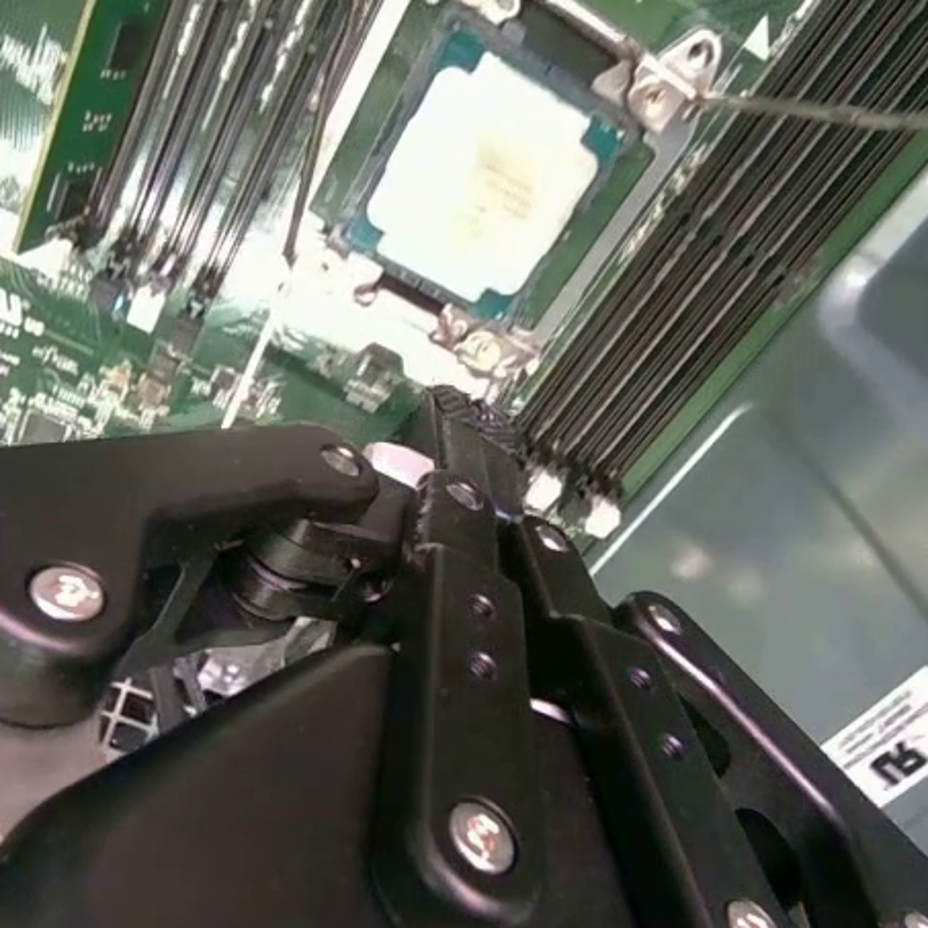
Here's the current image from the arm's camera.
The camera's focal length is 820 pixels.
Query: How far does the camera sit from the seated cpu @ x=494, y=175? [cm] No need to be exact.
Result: 19 cm
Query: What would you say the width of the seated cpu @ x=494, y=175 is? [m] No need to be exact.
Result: 0.05 m
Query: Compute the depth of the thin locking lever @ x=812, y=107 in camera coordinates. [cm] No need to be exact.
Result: 18 cm
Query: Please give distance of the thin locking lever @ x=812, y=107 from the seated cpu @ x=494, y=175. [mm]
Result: 73 mm
